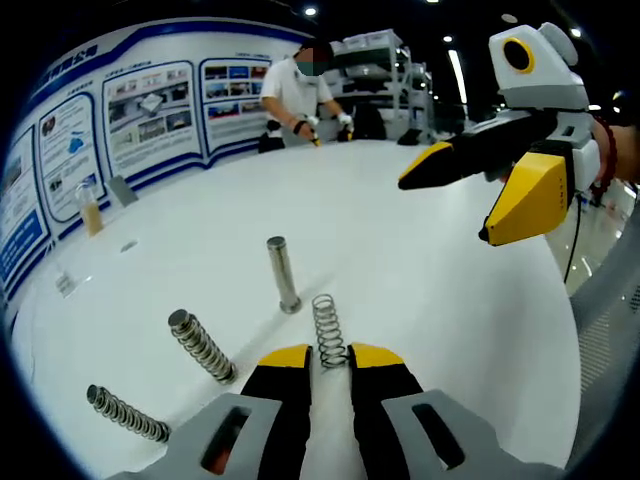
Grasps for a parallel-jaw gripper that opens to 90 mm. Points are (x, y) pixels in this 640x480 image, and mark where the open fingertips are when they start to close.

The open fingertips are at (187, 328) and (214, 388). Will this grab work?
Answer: Yes

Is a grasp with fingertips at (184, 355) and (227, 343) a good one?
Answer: Yes

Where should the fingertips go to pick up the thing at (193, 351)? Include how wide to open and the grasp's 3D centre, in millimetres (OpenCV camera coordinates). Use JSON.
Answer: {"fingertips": [[182, 370], [229, 329]], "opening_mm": 39, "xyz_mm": [-66, 58, 92]}

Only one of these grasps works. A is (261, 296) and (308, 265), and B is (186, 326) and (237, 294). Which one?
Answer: A

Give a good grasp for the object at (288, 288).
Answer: [[260, 284], [308, 273]]

